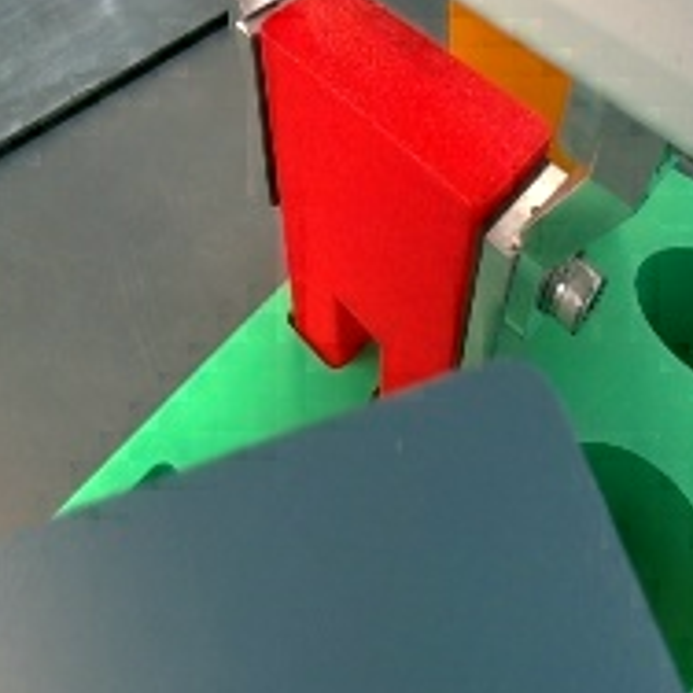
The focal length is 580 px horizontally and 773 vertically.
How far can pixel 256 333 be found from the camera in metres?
0.187

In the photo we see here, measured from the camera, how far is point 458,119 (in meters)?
0.113

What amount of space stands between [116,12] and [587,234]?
0.358 m

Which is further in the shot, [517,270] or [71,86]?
[71,86]

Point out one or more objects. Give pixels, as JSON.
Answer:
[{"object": "dark grey block", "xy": [300, 657]}]

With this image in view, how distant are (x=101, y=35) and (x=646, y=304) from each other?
338mm

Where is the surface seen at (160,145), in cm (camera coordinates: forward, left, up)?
(33.6, 10.7, 8.7)

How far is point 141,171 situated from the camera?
0.327m

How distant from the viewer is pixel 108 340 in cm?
26.9

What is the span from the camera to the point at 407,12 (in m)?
0.364

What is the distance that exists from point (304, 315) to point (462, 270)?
0.230ft

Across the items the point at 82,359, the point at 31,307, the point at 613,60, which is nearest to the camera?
the point at 613,60

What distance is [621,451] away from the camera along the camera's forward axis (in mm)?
146

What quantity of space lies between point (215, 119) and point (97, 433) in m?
0.162

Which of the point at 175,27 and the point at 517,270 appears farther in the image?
the point at 175,27

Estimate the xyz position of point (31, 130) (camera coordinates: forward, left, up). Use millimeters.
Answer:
(356, 193, 99)

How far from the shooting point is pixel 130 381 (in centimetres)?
25.5

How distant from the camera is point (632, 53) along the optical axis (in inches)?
2.79
